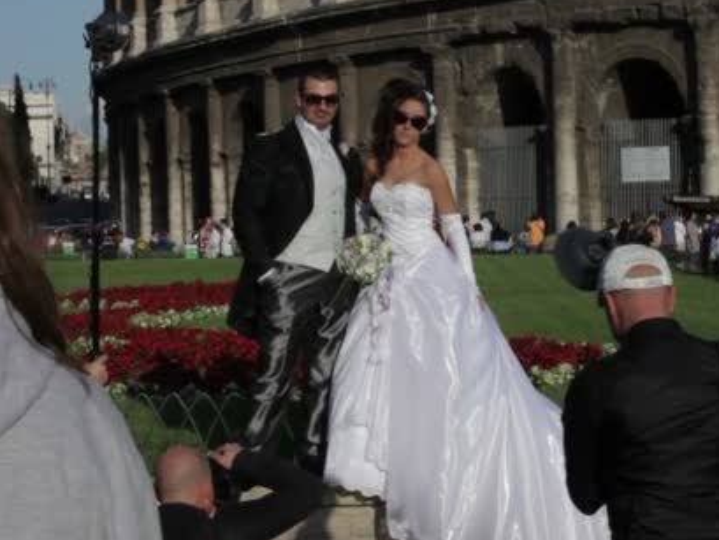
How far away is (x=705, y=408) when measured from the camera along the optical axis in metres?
4.88

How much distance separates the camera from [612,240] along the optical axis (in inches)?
311

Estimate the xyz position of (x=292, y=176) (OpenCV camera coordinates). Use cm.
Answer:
(-32, -45, 938)

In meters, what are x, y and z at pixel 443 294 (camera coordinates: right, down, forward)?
(0.39, 0.11, 8.80)

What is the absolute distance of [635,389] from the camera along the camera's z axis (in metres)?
4.89

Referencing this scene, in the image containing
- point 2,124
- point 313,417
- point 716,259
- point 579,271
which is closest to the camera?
point 2,124

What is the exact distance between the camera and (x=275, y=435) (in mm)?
9718

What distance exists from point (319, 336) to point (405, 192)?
0.88 meters

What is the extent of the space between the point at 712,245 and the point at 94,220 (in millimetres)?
21873

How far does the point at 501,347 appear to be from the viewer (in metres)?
8.78

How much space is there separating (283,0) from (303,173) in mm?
36785

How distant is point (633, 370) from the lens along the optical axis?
194 inches

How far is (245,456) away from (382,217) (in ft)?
15.5

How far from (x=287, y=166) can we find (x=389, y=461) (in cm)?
164

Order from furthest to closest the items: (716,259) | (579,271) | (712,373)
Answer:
(716,259) > (579,271) > (712,373)

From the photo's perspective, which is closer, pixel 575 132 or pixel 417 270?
pixel 417 270

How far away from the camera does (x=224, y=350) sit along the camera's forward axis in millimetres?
13942

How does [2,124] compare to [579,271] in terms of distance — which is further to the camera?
[579,271]

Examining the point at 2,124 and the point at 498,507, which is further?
the point at 498,507

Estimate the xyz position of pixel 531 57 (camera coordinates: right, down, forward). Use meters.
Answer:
(3.54, -4.37, 39.49)

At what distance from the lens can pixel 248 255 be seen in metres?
9.35

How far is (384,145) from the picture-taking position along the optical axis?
9.18 m

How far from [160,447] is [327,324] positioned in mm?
1356
